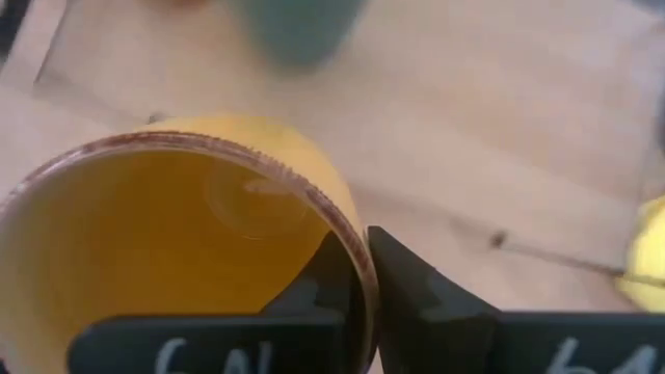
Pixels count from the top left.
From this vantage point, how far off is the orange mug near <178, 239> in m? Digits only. 0.132
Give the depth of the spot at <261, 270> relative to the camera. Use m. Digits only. 0.143
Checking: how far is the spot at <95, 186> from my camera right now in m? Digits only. 0.100
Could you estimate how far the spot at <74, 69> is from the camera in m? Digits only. 0.214
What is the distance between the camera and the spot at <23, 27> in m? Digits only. 0.217
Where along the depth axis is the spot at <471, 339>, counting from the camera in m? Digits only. 0.042
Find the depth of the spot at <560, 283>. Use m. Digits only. 0.260
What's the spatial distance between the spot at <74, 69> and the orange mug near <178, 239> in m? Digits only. 0.165
